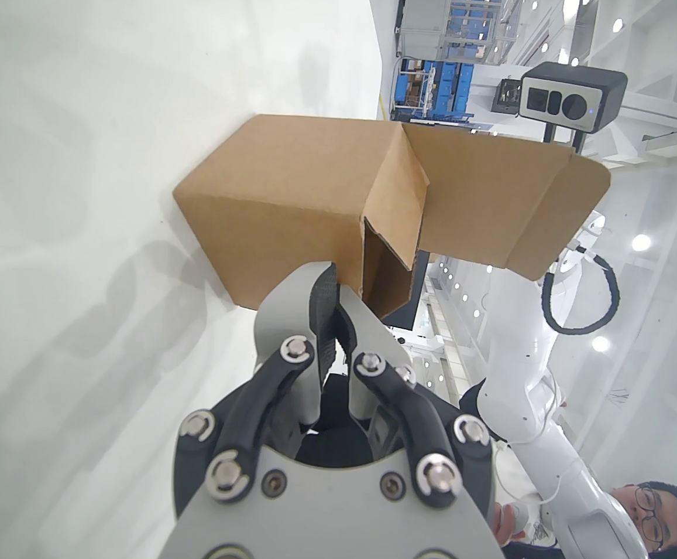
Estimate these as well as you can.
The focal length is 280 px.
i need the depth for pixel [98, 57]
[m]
Approximately 0.075 metres.

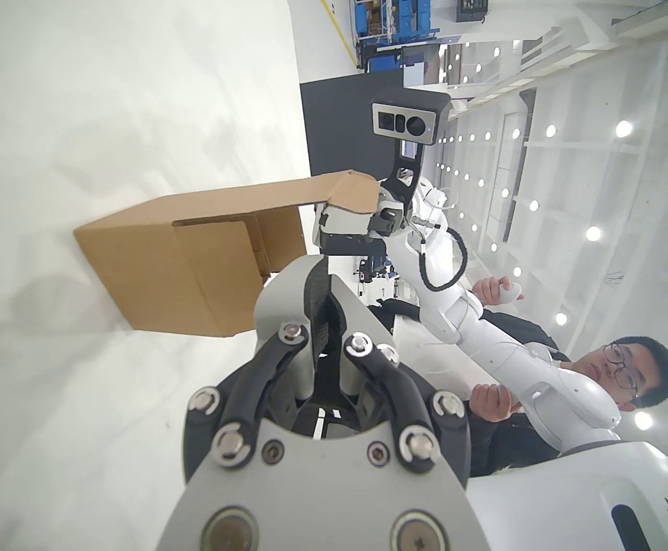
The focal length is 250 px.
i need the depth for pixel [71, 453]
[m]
Approximately 0.136 metres.

